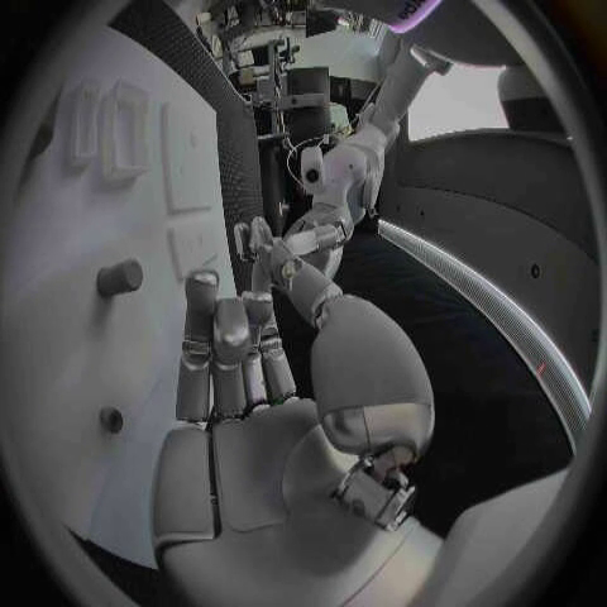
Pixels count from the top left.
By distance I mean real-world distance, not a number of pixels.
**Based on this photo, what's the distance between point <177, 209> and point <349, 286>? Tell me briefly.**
The 3D distance between point <177, 209> and point <349, 286> comes to 163.9 cm.

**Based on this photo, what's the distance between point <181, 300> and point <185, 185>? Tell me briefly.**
The 3D distance between point <181, 300> and point <185, 185> comes to 11.8 cm.

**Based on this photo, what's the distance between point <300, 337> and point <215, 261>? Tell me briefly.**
The 3D distance between point <300, 337> and point <215, 261> comes to 98.7 cm.

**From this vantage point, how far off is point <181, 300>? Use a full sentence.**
The distance from the camera to point <181, 300> comes out to 16.9 cm.

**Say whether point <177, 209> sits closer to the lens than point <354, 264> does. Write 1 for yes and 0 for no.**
1

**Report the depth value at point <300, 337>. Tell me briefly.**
The camera sees point <300, 337> at a depth of 120.3 cm.

